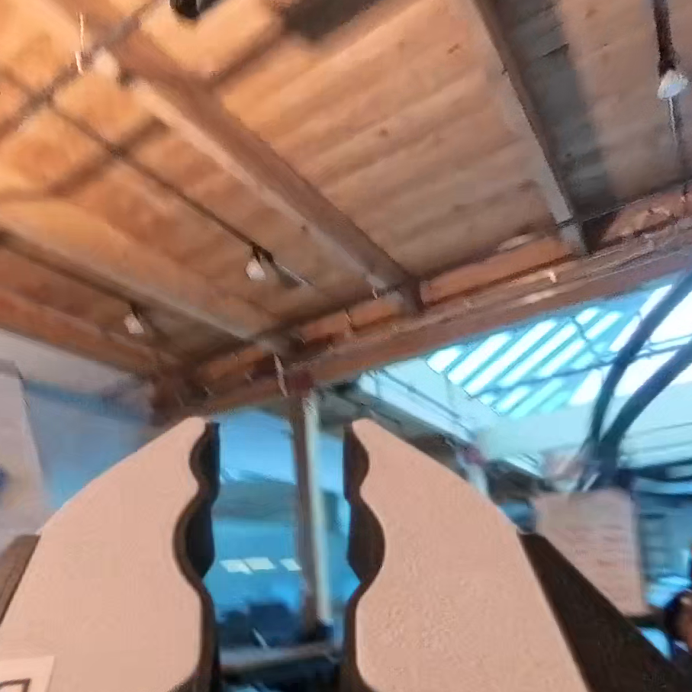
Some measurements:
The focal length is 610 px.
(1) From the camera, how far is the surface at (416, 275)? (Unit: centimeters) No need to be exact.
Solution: I'd say 515 cm.
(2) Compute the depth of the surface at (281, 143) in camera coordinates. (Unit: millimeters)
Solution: Close to 3679 mm.
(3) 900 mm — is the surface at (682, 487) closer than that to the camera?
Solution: No.
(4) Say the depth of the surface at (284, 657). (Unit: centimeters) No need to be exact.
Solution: It's roughly 261 cm from the lens.
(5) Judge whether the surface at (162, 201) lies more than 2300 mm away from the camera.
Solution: Yes.
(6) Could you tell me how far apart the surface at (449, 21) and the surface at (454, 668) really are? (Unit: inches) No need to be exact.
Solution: Approximately 134 in.
